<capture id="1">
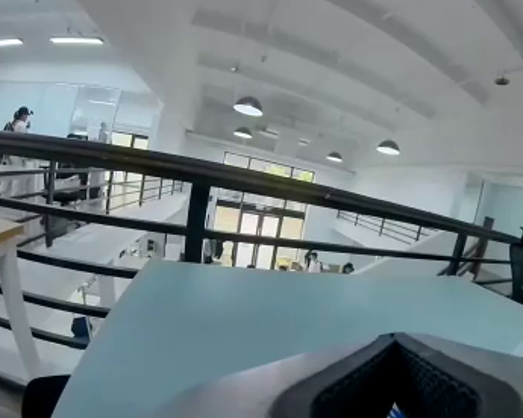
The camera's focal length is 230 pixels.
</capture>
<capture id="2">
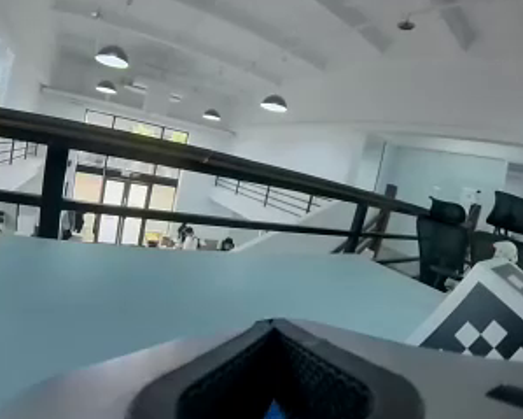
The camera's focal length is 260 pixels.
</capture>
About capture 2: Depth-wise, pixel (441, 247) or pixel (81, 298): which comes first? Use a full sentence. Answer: Comparing how far pixel (441, 247) and pixel (81, 298) are from the camera, the nearer is pixel (81, 298).
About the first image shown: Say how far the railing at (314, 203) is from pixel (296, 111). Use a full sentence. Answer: The distance from the railing at (314, 203) to pixel (296, 111) is 18.5 ft.
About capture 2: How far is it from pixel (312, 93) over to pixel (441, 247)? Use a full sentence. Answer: The direct distance between pixel (312, 93) and pixel (441, 247) works out to 14.7 ft.
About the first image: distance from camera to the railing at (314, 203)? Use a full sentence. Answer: The railing at (314, 203) sits 2.8 ft from the camera.
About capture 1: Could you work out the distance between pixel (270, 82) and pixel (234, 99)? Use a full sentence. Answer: The distance from pixel (270, 82) to pixel (234, 99) is 4.7 ft.
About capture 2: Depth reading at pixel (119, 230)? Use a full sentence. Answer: The picture puts pixel (119, 230) at a depth of 16.9 ft.
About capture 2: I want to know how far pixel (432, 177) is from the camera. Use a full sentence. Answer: The depth at pixel (432, 177) is 16.2 ft.
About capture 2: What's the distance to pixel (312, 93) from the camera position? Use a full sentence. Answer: Pixel (312, 93) sits 17.3 ft from the camera.
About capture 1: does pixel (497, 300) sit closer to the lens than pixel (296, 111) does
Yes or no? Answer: yes
